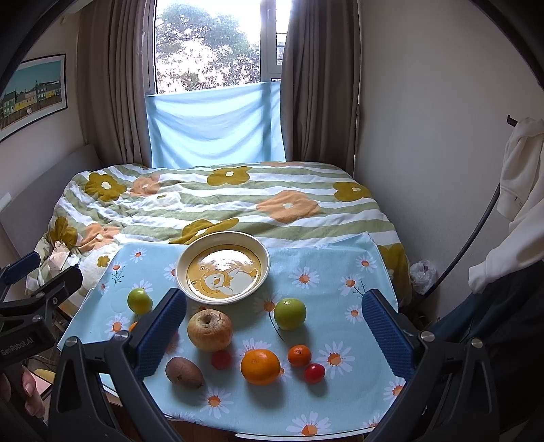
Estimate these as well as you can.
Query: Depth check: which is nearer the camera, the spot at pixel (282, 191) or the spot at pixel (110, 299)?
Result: spot at pixel (110, 299)
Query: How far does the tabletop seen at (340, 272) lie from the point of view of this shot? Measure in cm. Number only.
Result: 42.9
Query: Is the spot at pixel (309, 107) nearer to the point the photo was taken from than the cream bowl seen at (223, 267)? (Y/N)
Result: N
